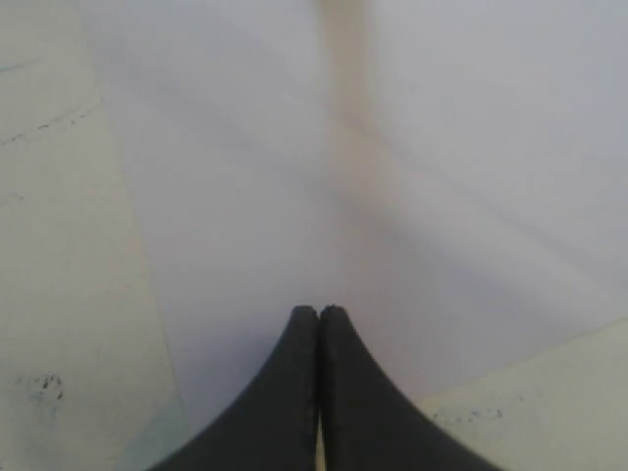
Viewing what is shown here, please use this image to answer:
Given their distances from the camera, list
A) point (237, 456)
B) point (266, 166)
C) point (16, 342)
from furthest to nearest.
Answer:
point (266, 166)
point (16, 342)
point (237, 456)

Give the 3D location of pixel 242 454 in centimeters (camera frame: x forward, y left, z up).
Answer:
(6.2, 0.9, -3.1)

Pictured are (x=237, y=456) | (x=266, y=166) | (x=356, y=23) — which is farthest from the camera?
(x=356, y=23)

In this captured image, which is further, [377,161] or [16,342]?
[377,161]

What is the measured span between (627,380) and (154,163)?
0.15 m

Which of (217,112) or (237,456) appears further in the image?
(217,112)

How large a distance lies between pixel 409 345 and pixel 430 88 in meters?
0.08

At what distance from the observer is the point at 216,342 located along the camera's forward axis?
12.4 centimetres

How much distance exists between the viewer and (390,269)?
0.450 ft

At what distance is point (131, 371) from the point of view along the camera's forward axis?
0.12 m

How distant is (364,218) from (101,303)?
0.243 ft

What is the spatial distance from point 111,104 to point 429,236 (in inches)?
3.92

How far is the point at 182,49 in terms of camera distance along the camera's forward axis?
0.488 feet

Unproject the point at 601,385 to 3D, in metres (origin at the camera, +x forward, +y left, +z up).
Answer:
(0.135, -0.080, -0.048)

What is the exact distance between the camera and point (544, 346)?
0.449 feet

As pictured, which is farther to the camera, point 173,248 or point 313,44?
point 313,44

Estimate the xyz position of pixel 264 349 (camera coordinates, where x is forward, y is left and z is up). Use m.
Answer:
(0.125, 0.013, -0.035)

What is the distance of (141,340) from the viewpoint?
12.2 centimetres

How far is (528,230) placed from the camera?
14.8 centimetres

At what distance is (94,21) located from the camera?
0.480 ft

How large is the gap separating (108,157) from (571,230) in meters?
0.14

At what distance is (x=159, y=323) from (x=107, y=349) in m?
0.01

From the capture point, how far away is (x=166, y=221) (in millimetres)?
132
